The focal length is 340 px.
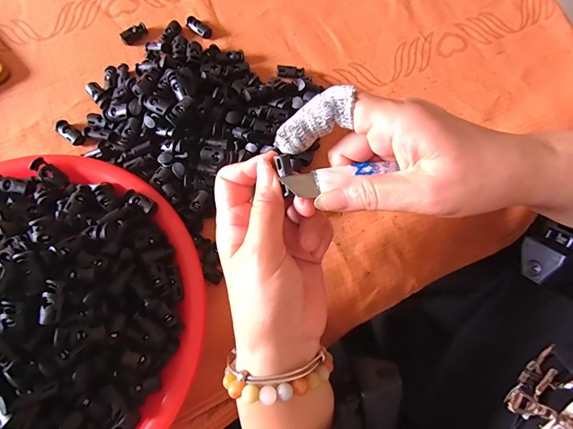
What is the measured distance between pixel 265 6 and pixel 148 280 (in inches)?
12.11

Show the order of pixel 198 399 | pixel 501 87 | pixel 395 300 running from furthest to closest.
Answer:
pixel 501 87 > pixel 395 300 > pixel 198 399

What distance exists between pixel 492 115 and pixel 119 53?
0.380 m

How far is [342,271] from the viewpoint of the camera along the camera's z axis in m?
0.288

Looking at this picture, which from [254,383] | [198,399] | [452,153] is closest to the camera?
[452,153]

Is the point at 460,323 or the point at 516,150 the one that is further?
the point at 460,323

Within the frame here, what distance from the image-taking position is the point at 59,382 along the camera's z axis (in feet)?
0.685

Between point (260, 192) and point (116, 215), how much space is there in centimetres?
12.0

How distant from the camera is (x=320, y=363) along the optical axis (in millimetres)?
216

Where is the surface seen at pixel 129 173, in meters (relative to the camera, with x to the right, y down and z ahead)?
(-0.131, -0.034, 0.283)

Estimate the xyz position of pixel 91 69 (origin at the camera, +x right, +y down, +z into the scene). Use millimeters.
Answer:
(-196, -146, 339)

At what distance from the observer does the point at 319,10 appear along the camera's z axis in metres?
0.366

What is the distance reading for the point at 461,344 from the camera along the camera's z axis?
0.330 meters

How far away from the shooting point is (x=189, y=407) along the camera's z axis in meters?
0.269

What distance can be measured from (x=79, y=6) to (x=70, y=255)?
0.291 metres

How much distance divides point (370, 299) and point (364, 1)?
0.318 metres

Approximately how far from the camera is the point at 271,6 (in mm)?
365

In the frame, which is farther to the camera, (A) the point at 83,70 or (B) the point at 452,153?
(A) the point at 83,70

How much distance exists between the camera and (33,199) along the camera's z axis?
0.267 m

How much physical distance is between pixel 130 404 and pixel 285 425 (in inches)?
4.29

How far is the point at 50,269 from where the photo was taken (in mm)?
218

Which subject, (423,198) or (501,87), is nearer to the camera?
(423,198)

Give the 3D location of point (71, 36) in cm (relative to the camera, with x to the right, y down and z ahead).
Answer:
(-22.3, -18.5, 35.0)
